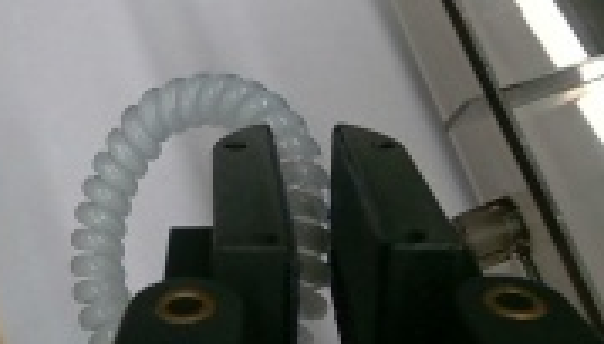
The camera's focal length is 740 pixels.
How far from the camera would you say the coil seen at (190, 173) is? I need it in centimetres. Approx. 21.2 centimetres
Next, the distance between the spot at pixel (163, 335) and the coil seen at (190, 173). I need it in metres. Approx. 0.148 metres
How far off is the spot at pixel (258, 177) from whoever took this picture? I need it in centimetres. Approx. 9.2 centimetres
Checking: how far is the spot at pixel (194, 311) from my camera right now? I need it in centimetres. Approx. 7.1 centimetres
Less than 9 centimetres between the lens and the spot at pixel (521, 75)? Nope
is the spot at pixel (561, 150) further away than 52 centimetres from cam Nope
